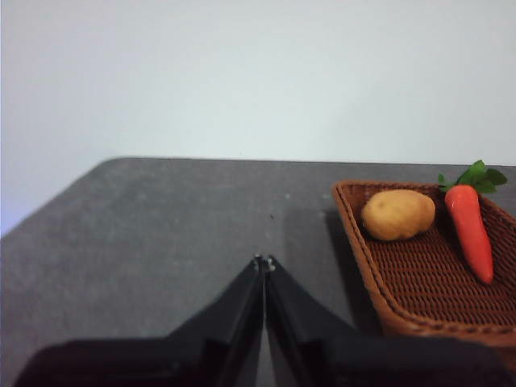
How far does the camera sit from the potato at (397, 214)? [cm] 43
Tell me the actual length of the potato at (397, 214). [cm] 9
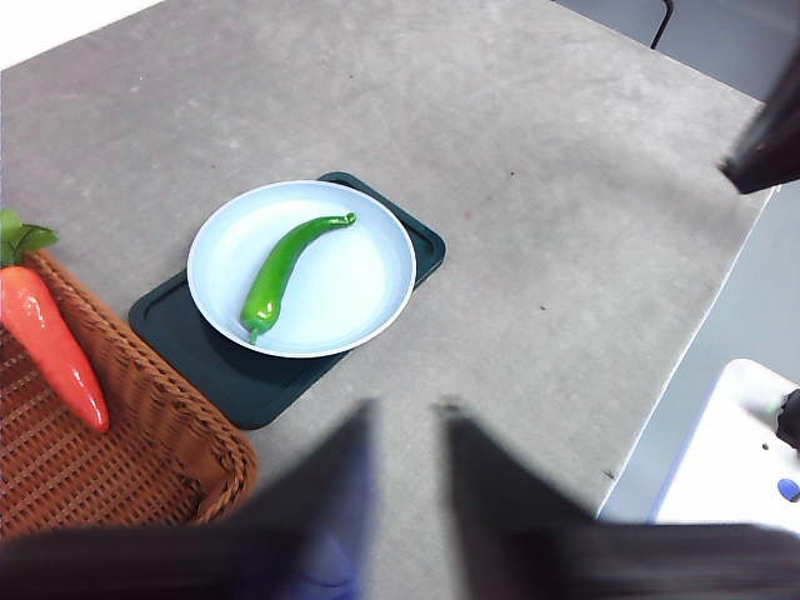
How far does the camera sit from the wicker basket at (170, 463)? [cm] 42
